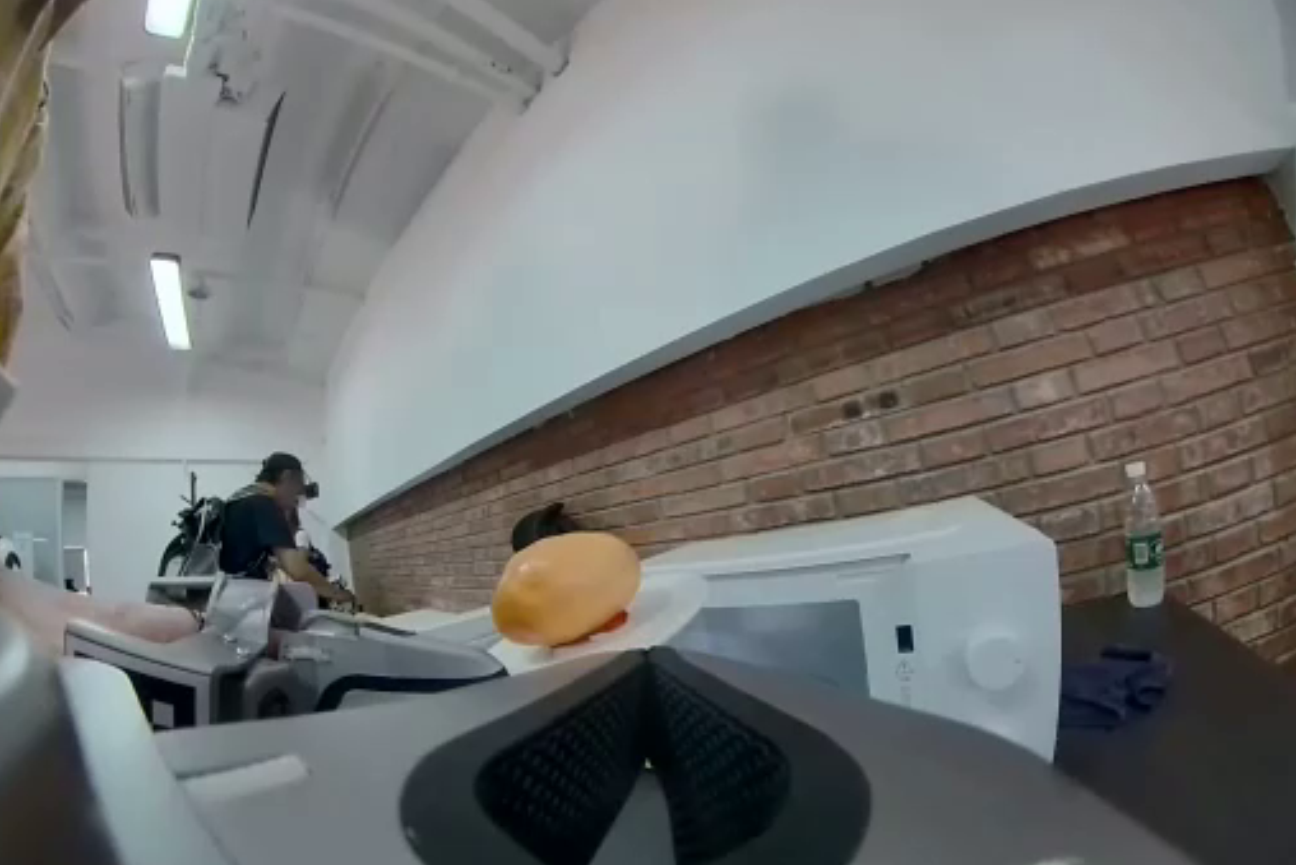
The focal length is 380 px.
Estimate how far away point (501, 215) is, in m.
1.25
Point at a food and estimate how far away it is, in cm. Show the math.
Location: (562, 590)
Opposite edges: (496, 590), (636, 590)
Apparent size = 636 − 496 = 140 px
Physical size ≈ 8.3 cm
Depth = focal length × physical size ÷ apparent size = 380 × 8.3 ÷ 140 = 22.5 cm
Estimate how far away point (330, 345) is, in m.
3.05
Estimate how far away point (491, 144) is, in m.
1.38
